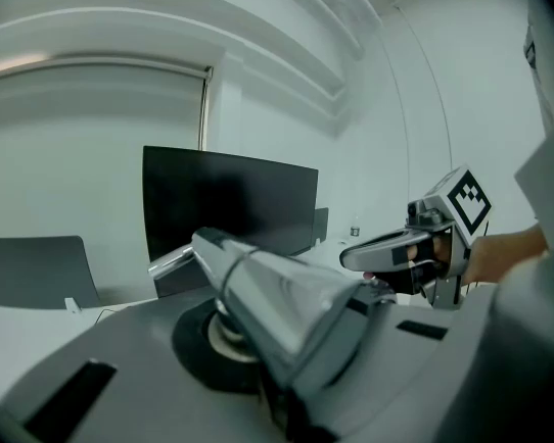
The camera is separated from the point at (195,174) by 30 centimeters.
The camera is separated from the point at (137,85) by 36 centimeters.
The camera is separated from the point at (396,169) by 90 centimeters.
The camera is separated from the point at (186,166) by 28 centimeters.
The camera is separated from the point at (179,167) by 27 centimeters.
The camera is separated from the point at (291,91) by 73 centimeters.
